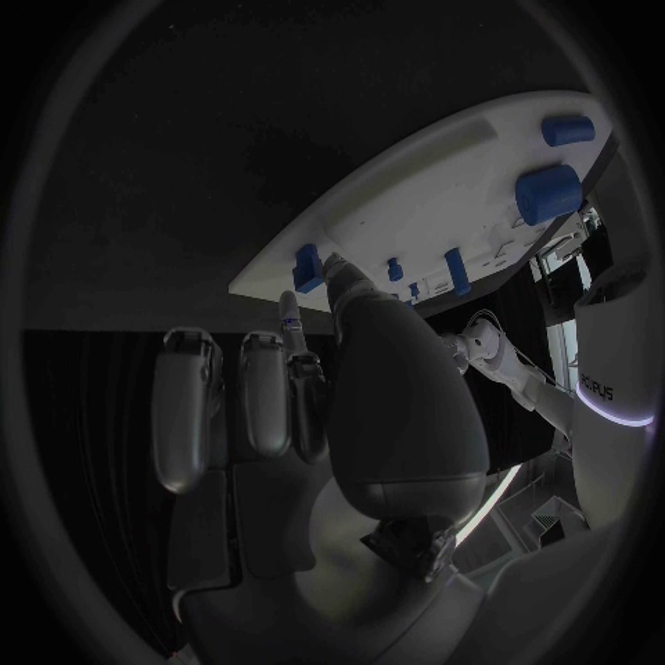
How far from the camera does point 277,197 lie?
0.10m

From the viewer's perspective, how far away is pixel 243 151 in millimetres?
67

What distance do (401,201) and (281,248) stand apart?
0.283 ft

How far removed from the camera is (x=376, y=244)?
0.420 feet

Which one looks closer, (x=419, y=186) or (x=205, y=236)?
(x=419, y=186)

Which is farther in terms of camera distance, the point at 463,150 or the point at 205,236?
the point at 205,236

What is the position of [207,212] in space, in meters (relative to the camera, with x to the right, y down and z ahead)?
(-0.074, -0.058, 0.090)

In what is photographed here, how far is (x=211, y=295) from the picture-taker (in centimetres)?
17.4

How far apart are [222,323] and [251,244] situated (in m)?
0.17

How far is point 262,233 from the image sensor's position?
12.1cm

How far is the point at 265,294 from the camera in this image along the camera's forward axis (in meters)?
0.19

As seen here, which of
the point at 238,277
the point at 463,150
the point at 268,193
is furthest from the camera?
the point at 238,277

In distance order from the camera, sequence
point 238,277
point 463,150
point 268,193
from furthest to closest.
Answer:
point 238,277 > point 268,193 > point 463,150

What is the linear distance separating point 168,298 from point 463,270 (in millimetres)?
301

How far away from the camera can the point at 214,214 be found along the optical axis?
0.304 ft

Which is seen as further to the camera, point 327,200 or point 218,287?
point 218,287

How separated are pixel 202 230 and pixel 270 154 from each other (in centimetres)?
6.3

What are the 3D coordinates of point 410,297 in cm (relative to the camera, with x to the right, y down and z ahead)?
(16.3, -5.5, 34.7)

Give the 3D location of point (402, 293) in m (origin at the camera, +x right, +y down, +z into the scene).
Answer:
(0.128, -0.054, 0.307)

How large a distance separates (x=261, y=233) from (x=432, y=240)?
0.14m

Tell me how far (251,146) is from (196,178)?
0.03m

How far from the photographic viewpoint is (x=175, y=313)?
180 millimetres

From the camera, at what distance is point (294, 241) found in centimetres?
12.7
